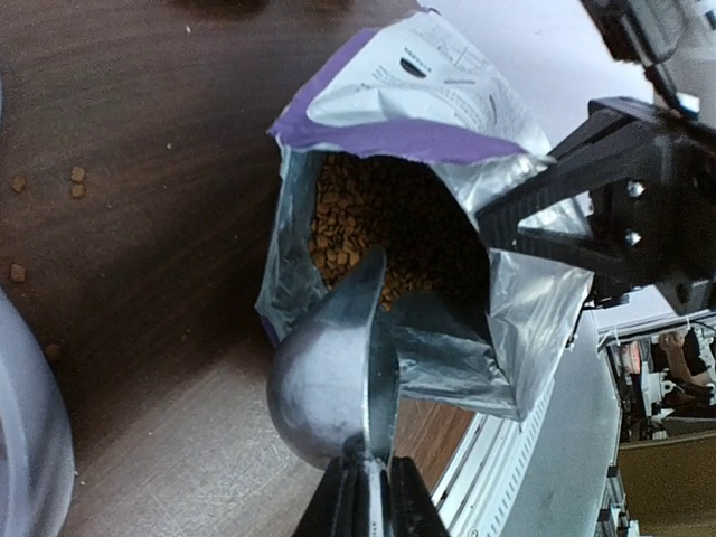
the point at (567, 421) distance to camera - 50.2 centimeters
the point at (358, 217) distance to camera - 26.7 centimeters
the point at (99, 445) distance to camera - 13.4 centimeters
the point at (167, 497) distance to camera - 14.8 centimeters
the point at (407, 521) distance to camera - 6.3 centimeters
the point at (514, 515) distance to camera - 34.4 centimeters
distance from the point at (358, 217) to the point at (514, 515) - 35.9 centimeters
